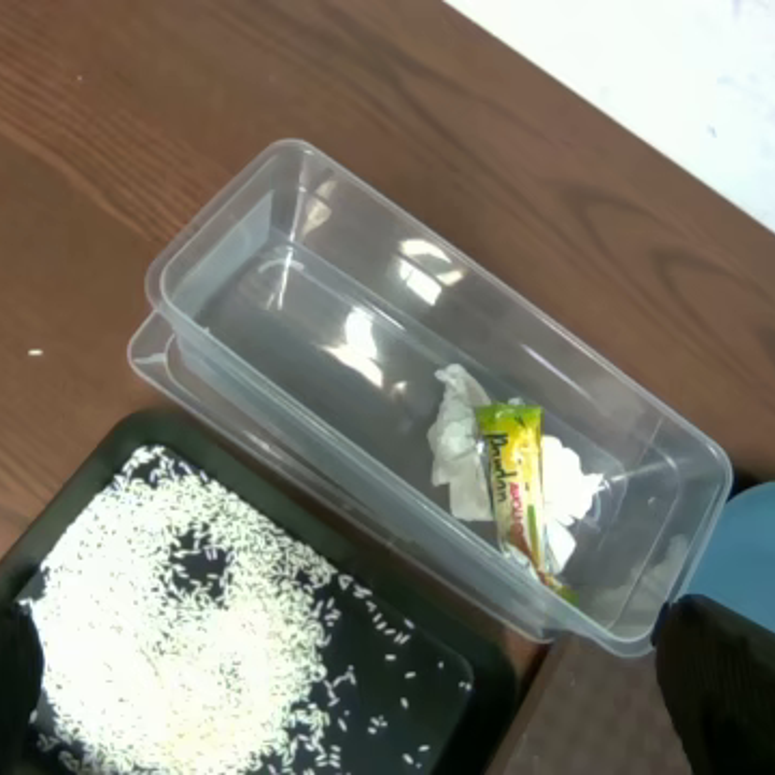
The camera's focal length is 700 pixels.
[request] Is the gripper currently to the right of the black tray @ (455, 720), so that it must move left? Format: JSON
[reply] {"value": false}
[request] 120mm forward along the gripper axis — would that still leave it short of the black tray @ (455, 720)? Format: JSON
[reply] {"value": true}
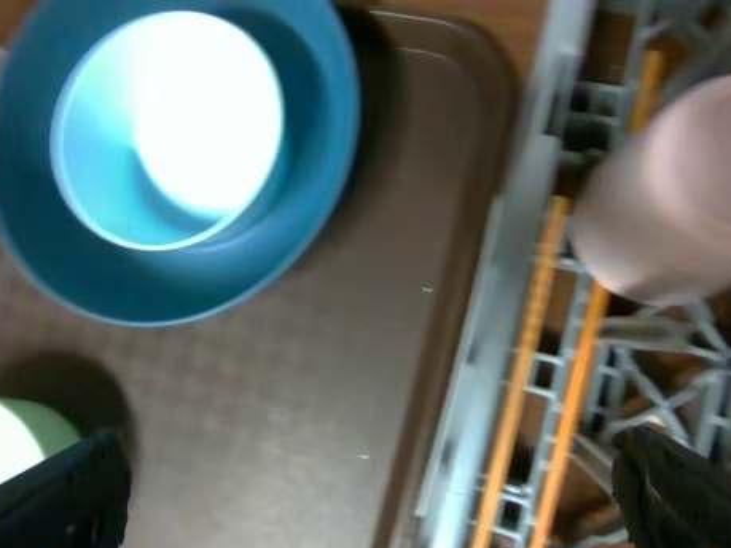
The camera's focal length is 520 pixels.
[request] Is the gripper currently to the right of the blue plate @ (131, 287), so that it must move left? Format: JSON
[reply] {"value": true}
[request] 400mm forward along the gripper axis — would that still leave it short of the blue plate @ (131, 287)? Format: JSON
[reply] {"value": false}
